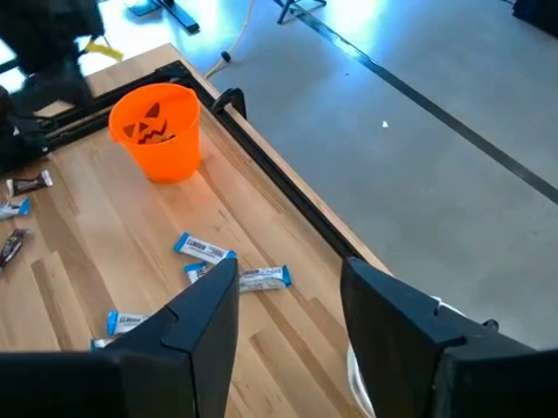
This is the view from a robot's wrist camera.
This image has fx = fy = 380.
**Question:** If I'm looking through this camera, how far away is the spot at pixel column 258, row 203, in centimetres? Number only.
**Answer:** 64

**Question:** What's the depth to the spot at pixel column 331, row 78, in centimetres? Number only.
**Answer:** 218

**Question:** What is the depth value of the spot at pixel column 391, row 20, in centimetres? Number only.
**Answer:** 251

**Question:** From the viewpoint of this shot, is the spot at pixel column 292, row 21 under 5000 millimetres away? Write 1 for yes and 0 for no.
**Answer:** 1

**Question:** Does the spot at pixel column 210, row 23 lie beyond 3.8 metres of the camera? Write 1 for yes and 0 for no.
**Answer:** 0

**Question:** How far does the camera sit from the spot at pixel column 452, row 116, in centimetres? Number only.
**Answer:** 200

